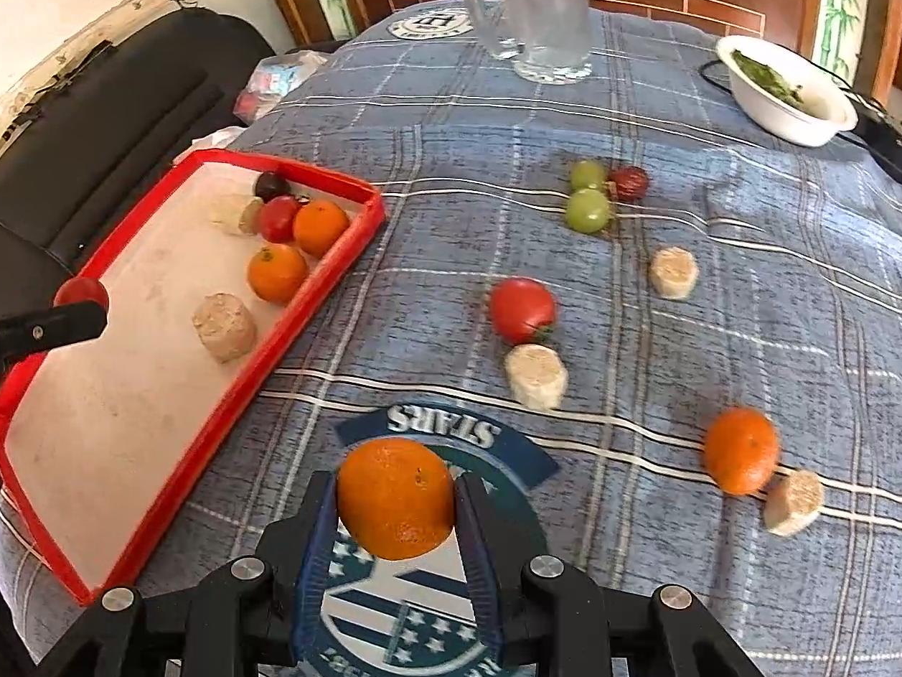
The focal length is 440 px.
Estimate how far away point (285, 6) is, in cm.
104.1
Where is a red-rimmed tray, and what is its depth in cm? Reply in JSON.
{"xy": [92, 426], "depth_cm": 24.6}
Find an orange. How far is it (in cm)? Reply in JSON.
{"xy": [395, 487], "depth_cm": 11.2}
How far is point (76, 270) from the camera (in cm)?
75.3
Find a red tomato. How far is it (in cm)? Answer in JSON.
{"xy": [522, 309], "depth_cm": 19.4}
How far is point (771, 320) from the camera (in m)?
0.175
